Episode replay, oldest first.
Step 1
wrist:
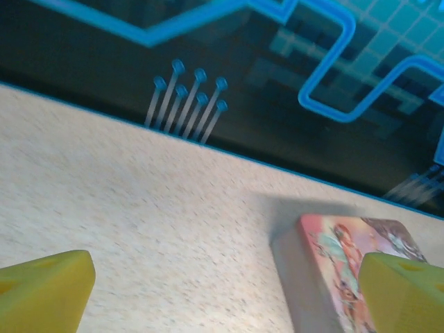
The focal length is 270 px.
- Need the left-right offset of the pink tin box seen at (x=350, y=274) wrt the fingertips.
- The left/right gap between the gripper fingers and the pink tin box seen at (x=350, y=274) measures 16.4 centimetres to the right.
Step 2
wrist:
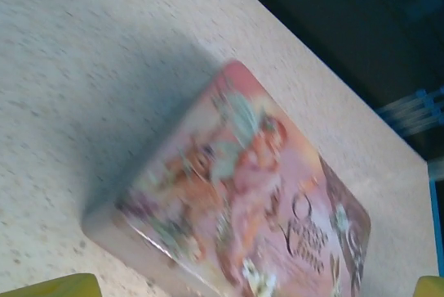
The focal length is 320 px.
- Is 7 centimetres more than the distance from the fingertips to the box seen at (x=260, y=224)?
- No.
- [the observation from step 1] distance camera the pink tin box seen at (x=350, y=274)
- The scene depth at the pink tin box seen at (x=350, y=274) is 35.0 centimetres.
